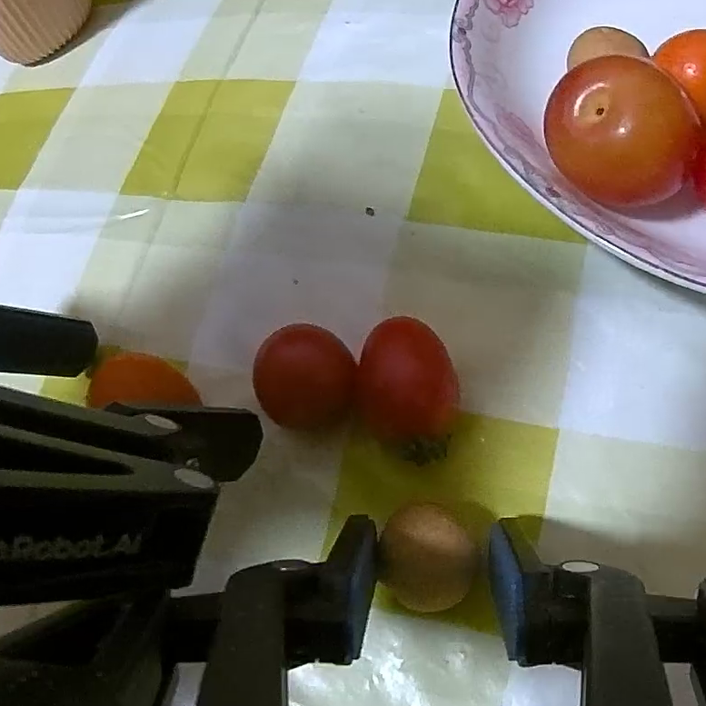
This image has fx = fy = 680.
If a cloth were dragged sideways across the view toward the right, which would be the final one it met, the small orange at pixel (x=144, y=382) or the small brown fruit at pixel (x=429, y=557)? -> The small brown fruit
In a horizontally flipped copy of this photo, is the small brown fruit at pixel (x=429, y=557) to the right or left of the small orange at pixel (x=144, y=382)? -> Left
